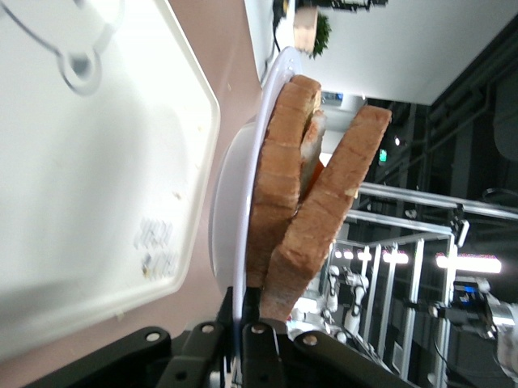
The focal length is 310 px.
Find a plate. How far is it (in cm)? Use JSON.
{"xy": [235, 187], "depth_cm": 12.8}
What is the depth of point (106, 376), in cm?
9.3
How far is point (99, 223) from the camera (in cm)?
23.9
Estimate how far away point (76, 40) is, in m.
0.186
